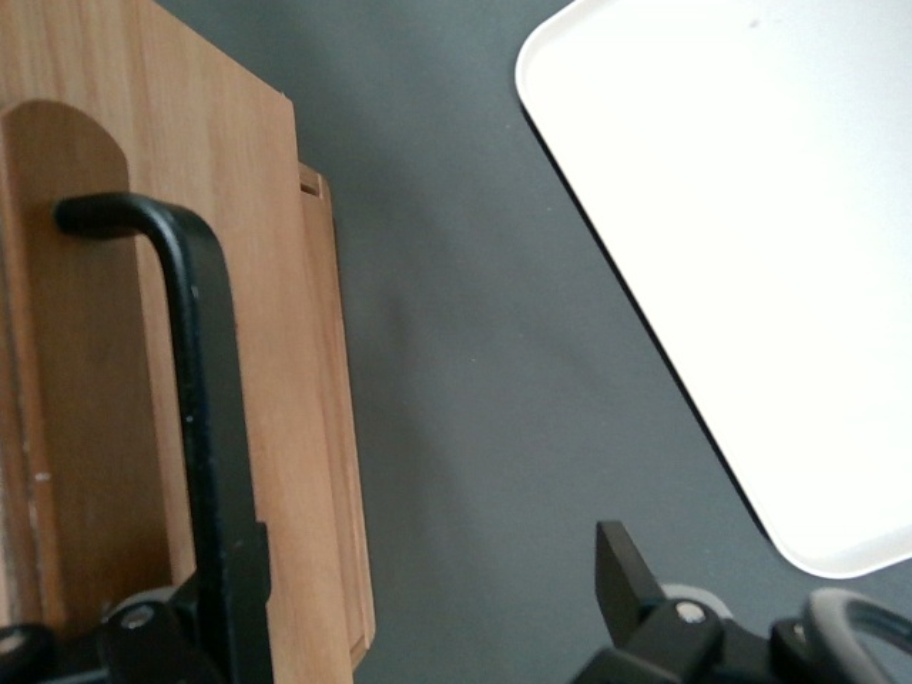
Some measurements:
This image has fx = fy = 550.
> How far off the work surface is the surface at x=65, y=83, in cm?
25.9 cm
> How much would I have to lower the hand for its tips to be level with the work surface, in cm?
22.6 cm
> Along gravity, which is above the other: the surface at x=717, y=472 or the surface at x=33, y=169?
the surface at x=33, y=169
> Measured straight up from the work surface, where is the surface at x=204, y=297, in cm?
26.9 cm
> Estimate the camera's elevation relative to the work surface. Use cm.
36.9 cm
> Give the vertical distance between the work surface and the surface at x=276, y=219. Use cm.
16.8 cm
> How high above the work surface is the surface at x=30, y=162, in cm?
27.2 cm
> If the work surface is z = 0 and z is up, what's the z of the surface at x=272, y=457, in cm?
19.8 cm
